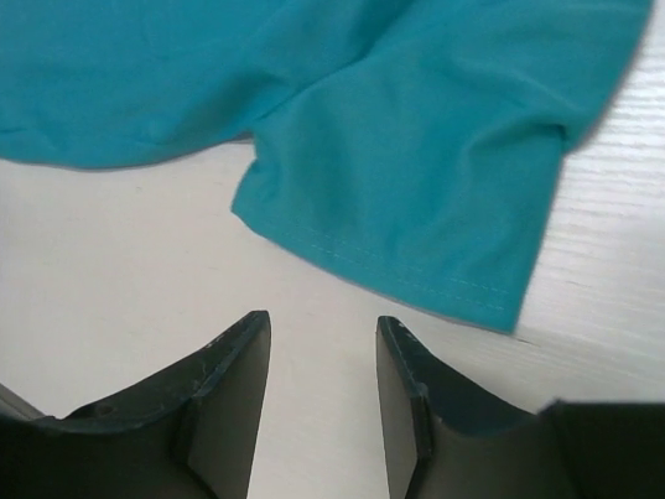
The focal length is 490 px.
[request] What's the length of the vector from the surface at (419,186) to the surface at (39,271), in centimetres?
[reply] about 32.8 cm
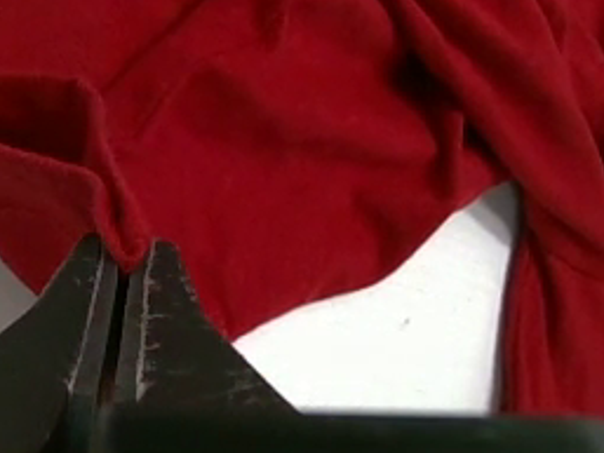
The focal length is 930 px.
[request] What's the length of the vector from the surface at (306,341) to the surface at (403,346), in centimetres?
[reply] about 4.5 cm
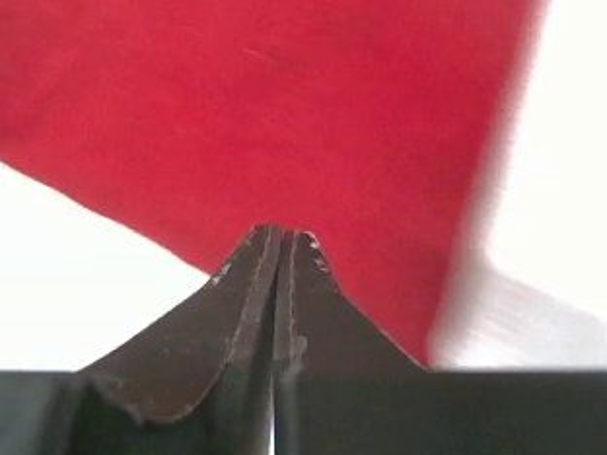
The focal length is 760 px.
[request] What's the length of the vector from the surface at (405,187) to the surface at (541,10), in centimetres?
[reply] about 6.4 cm
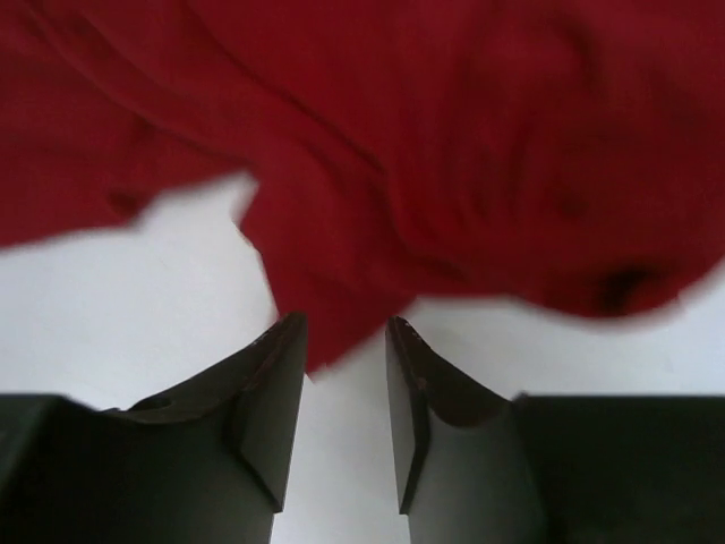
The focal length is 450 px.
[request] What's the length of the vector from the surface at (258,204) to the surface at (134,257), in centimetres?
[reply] about 8.9 cm
